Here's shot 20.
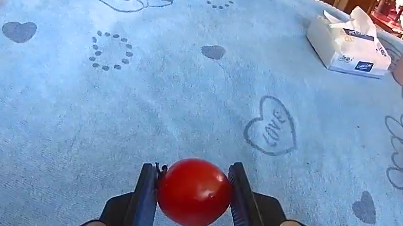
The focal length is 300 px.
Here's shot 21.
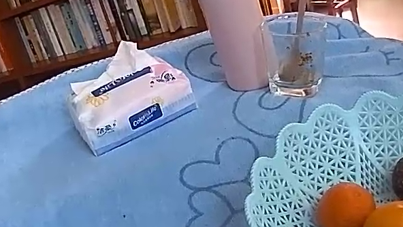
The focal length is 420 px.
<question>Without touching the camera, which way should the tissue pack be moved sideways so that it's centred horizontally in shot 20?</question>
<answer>Left</answer>
